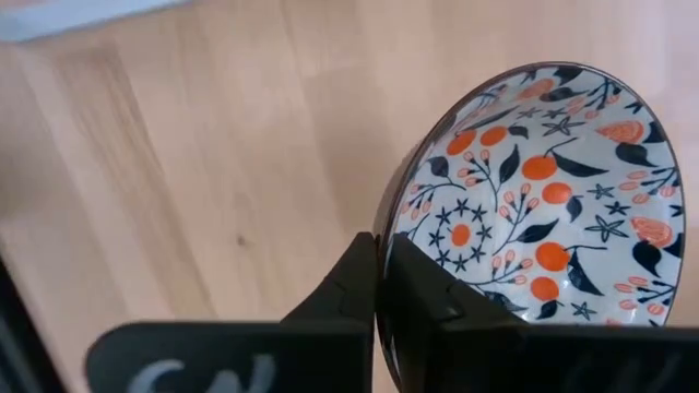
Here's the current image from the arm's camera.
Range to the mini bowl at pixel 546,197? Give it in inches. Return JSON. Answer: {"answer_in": 5.9}
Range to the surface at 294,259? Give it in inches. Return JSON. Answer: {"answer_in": 9.4}
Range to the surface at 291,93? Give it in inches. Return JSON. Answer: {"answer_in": 9.0}
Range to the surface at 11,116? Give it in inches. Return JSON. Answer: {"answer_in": 7.8}
